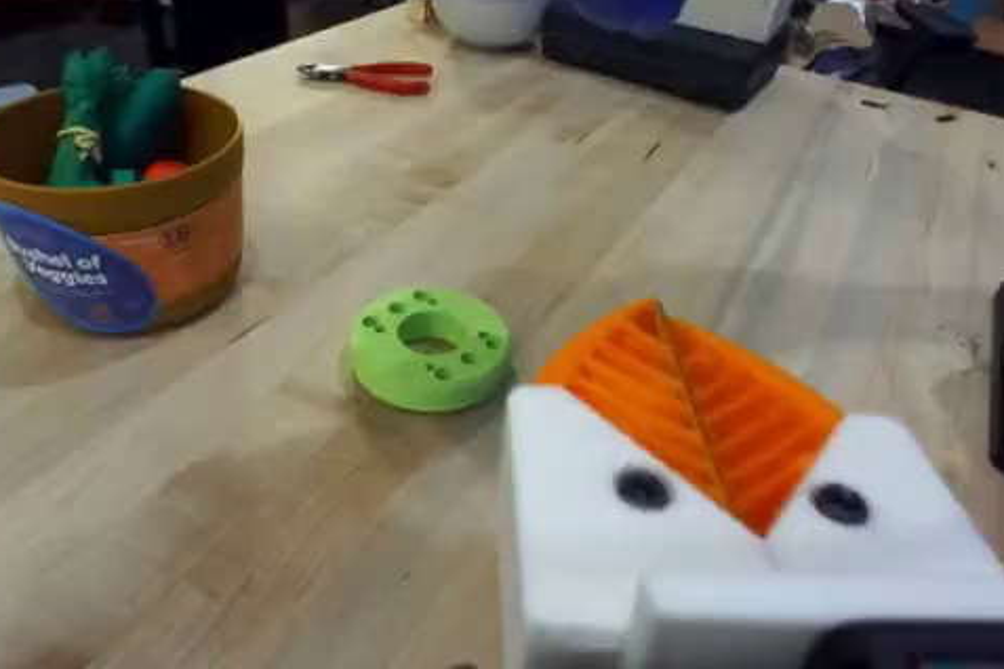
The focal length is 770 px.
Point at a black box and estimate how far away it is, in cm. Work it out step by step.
Pixel: (689, 57)
Edge pixels: (541, 42), (773, 73)
Size in pixels = √((773 - 541)² + (73 - 42)²) = 234 px
Physical size ≈ 24.7 cm
Depth = focal length · physical size / size in pixels = 770 · 24.7 / 234 = 81.3 cm
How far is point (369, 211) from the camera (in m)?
0.557
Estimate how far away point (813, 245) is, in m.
0.569
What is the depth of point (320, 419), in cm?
38.6
